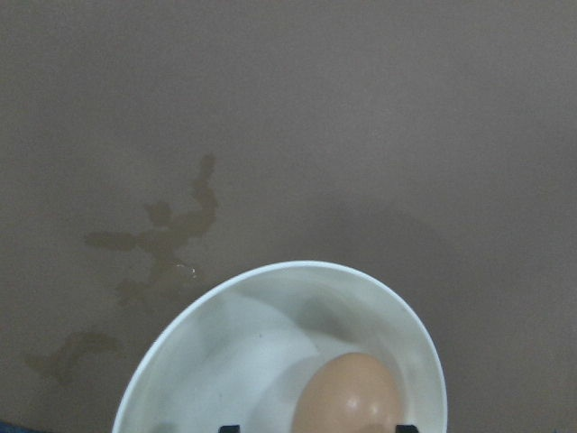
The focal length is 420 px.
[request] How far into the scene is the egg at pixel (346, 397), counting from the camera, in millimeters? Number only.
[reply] 162
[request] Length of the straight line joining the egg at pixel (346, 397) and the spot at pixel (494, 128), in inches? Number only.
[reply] 6.5
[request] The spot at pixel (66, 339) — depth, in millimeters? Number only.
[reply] 157
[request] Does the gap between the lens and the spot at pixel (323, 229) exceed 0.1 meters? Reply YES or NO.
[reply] YES.
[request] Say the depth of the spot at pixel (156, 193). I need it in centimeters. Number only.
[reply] 16.8
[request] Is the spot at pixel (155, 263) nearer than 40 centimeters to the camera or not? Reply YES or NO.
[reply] YES.
